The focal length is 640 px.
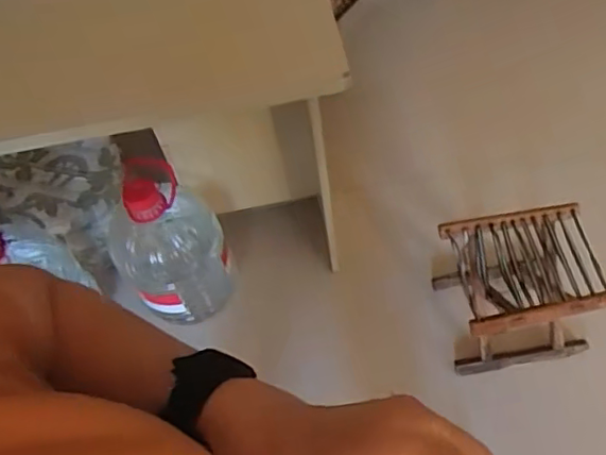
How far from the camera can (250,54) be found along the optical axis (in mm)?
1038

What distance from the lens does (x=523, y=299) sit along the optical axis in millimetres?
1338

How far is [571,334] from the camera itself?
140.9cm

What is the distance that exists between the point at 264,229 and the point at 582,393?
84.5 cm

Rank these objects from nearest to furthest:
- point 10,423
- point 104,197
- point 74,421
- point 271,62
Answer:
point 10,423 < point 74,421 < point 271,62 < point 104,197

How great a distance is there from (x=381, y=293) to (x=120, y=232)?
63.3 cm

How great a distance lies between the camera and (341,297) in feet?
5.170

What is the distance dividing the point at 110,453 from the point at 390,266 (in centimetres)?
134.6

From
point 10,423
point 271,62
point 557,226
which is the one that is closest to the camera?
point 10,423

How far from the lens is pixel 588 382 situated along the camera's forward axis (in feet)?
4.399

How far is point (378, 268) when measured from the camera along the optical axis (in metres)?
1.583

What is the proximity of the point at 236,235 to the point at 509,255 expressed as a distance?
0.690 metres

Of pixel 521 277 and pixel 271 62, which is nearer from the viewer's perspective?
pixel 271 62

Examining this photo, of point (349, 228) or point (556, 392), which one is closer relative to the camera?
point (556, 392)

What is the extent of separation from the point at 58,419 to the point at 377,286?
4.402 ft

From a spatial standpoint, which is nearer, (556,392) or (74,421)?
(74,421)

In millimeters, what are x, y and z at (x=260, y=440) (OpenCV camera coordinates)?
(-21, 103, 314)

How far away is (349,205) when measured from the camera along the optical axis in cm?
207.5

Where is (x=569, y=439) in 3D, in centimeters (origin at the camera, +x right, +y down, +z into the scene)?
(55.3, 44.0, 130.8)

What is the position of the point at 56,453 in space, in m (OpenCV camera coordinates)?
(-0.093, 0.085, 0.248)

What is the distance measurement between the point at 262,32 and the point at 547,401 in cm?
96.2

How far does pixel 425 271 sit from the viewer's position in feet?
5.101

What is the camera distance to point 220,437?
0.324 meters
